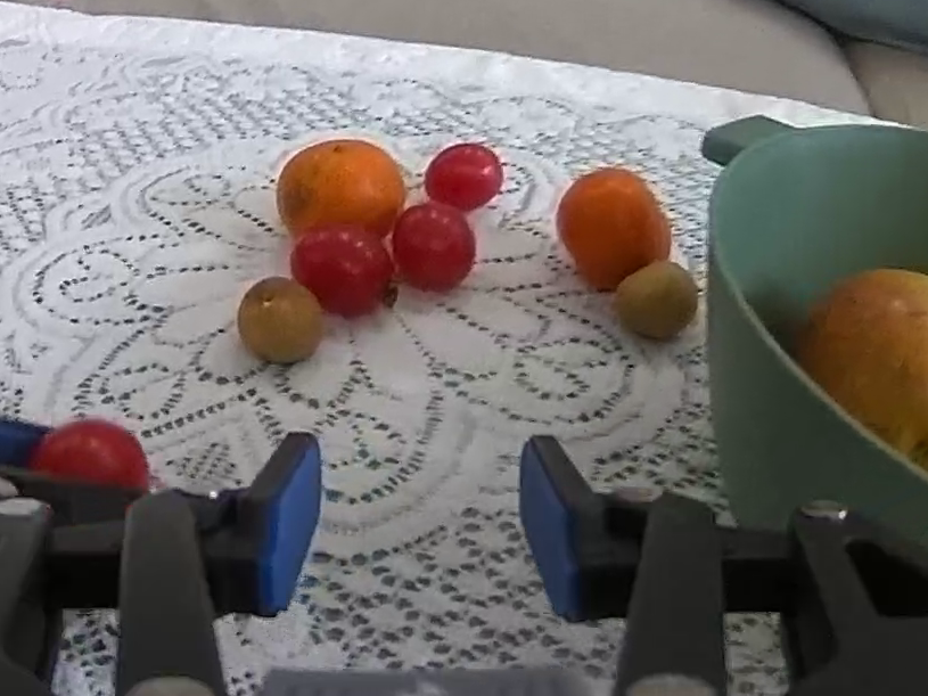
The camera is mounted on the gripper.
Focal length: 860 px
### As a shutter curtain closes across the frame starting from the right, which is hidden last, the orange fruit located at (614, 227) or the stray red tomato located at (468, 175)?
the stray red tomato

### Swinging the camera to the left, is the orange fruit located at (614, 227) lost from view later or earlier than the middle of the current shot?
earlier

